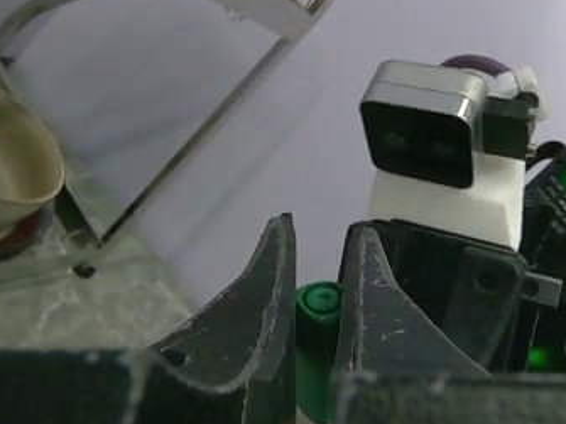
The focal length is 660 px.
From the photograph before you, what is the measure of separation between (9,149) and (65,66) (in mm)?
342

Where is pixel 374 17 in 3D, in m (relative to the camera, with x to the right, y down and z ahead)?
(0.114, -0.243, 0.804)

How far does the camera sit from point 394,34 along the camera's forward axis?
0.796 metres

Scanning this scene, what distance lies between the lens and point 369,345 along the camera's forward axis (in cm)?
8.3

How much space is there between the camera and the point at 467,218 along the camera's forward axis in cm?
24.3

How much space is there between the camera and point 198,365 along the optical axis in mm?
76

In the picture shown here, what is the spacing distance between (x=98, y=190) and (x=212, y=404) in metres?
0.882

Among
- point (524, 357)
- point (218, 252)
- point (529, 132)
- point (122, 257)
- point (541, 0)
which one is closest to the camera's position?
point (529, 132)

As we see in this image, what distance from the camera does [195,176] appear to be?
904 mm

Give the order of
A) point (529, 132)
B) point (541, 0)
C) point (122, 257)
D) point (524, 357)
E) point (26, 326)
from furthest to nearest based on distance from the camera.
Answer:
point (122, 257) → point (541, 0) → point (26, 326) → point (524, 357) → point (529, 132)

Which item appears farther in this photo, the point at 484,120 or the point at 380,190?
the point at 380,190

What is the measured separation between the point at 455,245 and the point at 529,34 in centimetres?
60.5

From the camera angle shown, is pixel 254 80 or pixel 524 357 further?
pixel 254 80

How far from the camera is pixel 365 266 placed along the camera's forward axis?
113 millimetres

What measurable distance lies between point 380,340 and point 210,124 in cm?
60.2

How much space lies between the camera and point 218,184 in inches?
35.15

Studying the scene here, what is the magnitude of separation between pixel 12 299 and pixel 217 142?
1.125 feet

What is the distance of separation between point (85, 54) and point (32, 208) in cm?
42.0

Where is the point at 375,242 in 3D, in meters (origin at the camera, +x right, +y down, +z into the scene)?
(0.018, 0.006, 0.129)

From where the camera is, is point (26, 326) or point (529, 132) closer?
point (529, 132)

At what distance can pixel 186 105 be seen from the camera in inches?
35.41

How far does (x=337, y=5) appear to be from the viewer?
0.818 meters

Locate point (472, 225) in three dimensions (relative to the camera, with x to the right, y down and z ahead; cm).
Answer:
(7.1, 0.5, 24.2)
